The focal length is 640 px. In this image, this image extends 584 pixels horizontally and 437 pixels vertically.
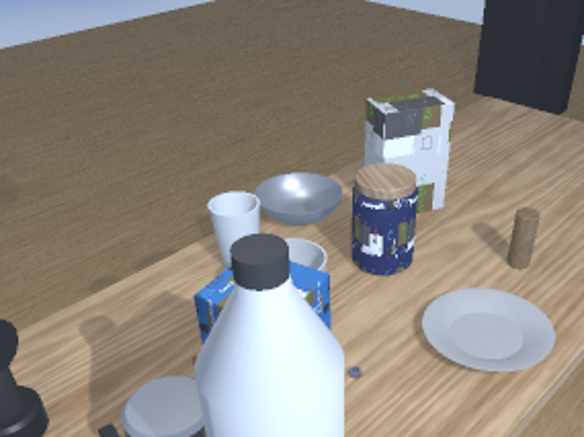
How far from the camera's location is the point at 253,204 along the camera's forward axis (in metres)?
0.856

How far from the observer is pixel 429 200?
0.973 metres

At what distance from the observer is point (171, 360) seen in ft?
2.353

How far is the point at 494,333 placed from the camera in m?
0.721

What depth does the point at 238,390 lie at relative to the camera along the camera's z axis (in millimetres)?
335

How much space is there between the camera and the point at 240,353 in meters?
0.334

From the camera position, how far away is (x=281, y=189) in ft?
3.342

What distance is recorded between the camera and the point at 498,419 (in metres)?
0.611
